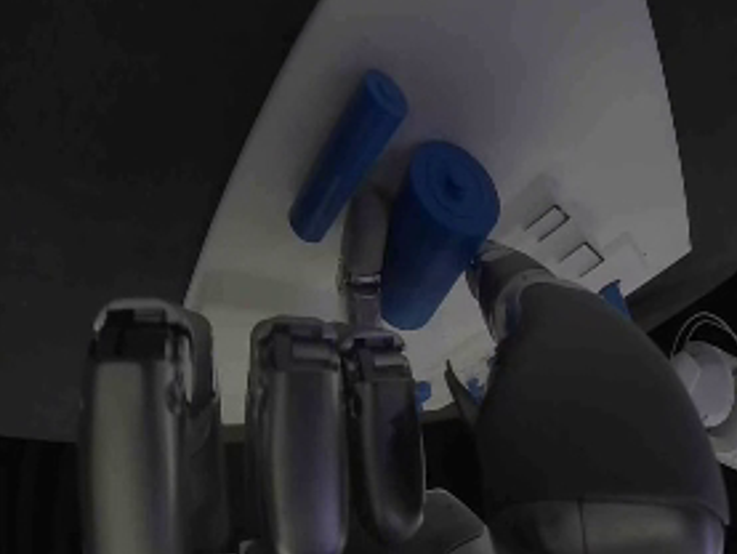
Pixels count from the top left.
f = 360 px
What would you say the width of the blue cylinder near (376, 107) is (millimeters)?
15 millimeters

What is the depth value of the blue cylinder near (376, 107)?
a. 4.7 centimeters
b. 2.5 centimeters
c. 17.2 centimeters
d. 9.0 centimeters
d.

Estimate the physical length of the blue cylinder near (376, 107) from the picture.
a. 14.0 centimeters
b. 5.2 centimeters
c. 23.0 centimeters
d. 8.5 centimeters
b.

